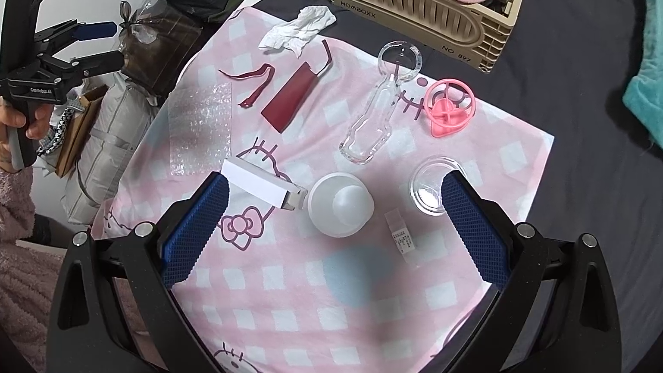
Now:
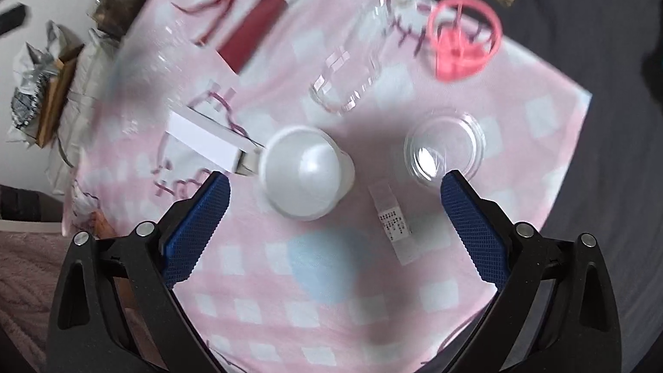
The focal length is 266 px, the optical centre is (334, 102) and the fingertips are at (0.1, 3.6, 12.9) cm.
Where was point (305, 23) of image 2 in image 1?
[334, 95]
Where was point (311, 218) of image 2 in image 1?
[343, 237]
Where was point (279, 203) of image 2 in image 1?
[320, 229]
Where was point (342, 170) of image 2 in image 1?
[366, 203]
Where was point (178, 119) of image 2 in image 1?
[231, 166]
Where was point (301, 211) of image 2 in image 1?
[336, 233]
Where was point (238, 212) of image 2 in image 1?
[282, 239]
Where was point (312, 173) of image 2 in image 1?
[344, 206]
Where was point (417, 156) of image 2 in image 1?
[418, 191]
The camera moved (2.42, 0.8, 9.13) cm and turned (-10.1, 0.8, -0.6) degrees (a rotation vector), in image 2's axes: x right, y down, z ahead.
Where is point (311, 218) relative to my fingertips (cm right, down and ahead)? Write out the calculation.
Match in image 1: (343, 237)
Lens distortion: too large to triangulate
Depth ≈ 17.2 cm
Right of the camera ≈ -1.6 cm
Down from the camera ≈ 8.1 cm
From the fingertips = (right, down, depth) - fingertips = (-1.6, 8.1, 17.2) - (0.1, 3.6, 12.9) = (-1.7, 4.5, 4.3) cm
Between the fingers? no
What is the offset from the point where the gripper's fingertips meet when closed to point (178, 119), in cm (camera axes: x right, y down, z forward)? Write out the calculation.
Match in image 1: (231, 166)
Lens distortion: too large to triangulate
Depth ≈ 25.2 cm
Right of the camera ≈ -17.0 cm
Down from the camera ≈ 1.9 cm
From the fingertips = (right, down, depth) - fingertips = (-17.0, 1.9, 25.2) - (0.1, 3.6, 12.9) = (-17.1, -1.7, 12.3) cm
Between the fingers? no
